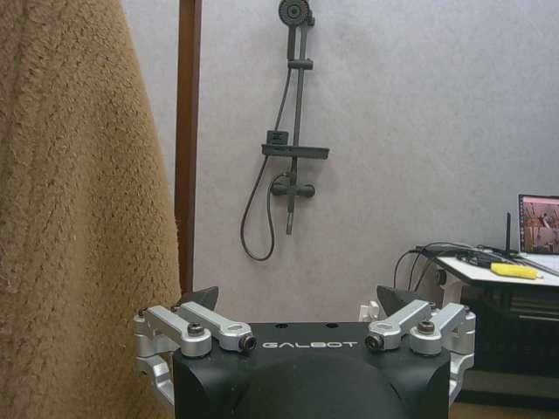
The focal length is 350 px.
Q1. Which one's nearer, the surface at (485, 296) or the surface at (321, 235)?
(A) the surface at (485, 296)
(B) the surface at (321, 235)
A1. A

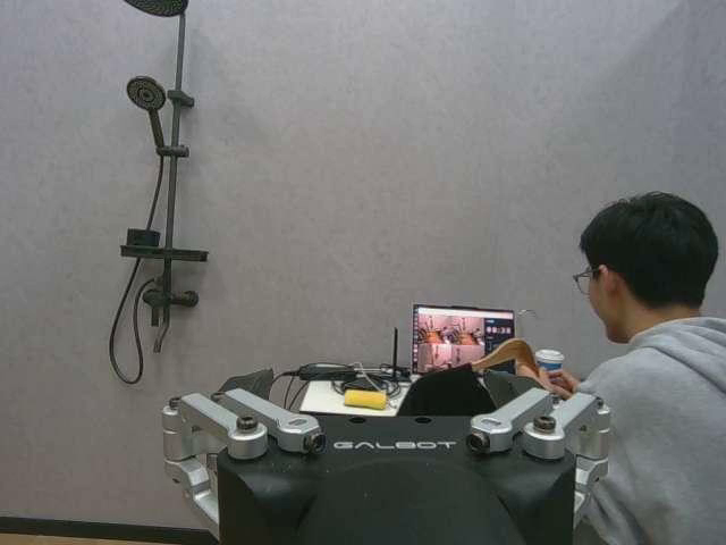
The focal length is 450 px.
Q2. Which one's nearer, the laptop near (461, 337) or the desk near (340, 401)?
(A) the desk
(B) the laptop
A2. A

